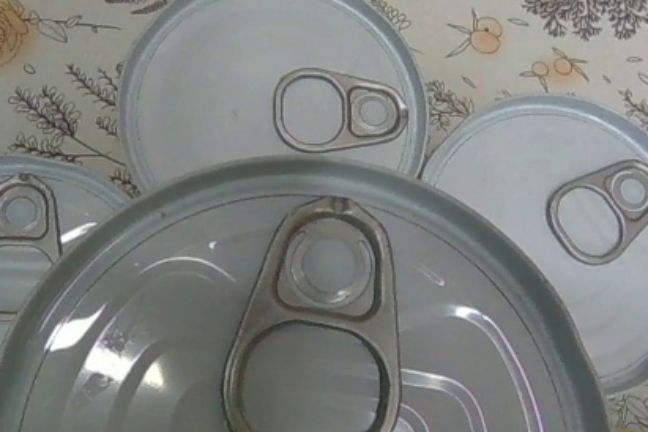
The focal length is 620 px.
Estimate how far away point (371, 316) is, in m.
0.076
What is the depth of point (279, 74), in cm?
15.1
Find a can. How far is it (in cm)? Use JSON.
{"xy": [267, 63], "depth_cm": 15.1}
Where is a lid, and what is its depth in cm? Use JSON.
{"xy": [294, 383], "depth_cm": 7.3}
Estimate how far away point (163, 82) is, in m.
0.148
